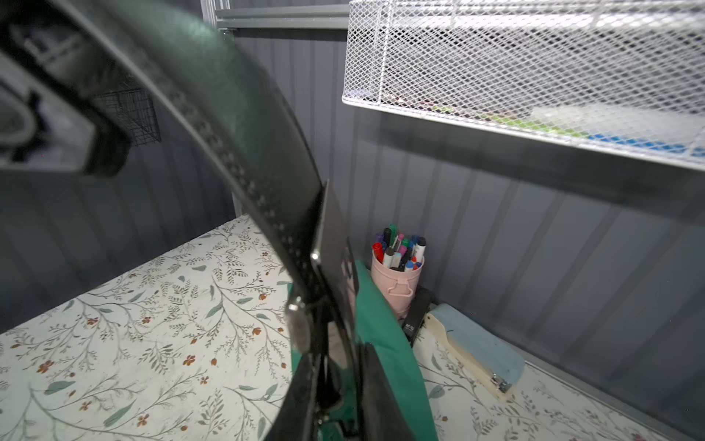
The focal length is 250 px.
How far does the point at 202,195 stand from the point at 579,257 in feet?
2.650

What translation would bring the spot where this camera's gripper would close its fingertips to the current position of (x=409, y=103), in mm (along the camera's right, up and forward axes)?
(80, 176, 198)

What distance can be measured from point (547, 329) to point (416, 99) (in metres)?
0.425

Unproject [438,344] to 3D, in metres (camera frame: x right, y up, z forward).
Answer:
(0.170, -0.211, 0.435)

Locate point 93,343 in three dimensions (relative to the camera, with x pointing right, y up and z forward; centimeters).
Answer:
(-40.8, -19.5, 40.6)

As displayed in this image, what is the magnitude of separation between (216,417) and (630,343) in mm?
598

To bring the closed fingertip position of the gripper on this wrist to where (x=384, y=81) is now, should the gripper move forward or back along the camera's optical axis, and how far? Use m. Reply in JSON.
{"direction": "forward", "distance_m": 0.204}

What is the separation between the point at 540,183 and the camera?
0.353 meters

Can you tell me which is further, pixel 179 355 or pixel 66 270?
pixel 66 270

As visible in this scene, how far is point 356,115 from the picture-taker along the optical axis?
18.93 inches

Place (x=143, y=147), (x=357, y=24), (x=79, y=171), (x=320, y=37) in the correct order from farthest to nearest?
(x=143, y=147) > (x=320, y=37) > (x=357, y=24) > (x=79, y=171)

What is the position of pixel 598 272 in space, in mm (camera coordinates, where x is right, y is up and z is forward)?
(366, -75, 352)

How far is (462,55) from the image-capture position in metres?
0.258

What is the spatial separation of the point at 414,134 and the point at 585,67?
0.761 feet

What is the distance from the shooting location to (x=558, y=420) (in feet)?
1.155

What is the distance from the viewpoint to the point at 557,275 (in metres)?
0.382

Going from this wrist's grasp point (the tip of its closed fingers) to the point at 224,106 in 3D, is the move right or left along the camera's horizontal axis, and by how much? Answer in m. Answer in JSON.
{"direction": "left", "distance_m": 0.027}

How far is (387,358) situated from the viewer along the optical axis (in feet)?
1.253

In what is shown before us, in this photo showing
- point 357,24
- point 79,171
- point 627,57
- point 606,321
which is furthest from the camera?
point 606,321

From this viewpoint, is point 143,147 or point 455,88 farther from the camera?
point 143,147

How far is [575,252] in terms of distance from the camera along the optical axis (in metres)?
0.359

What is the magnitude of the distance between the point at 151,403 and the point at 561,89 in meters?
0.598

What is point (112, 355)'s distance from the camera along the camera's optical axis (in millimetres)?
390

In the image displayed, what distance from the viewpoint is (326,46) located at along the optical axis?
464 millimetres

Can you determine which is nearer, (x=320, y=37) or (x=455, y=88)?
(x=455, y=88)

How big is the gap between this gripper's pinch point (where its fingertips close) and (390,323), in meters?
0.346

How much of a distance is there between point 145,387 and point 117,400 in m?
0.032
